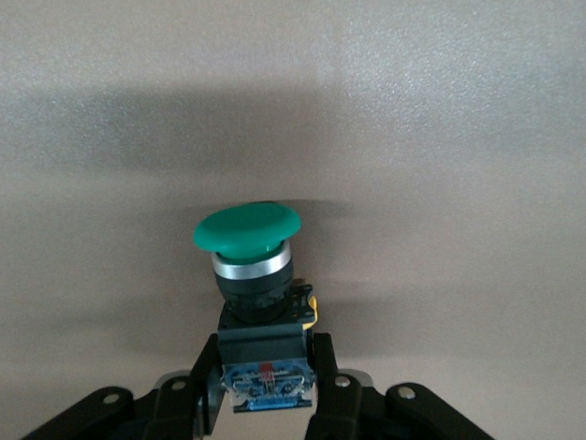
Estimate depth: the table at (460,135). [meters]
Around 0.136 m.
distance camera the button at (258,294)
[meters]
I'd estimate 0.126 m.
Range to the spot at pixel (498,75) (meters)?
Depth: 0.129 m.
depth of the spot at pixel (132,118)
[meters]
It's about 0.141 m away.
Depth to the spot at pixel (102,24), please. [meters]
Its depth is about 0.131 m.
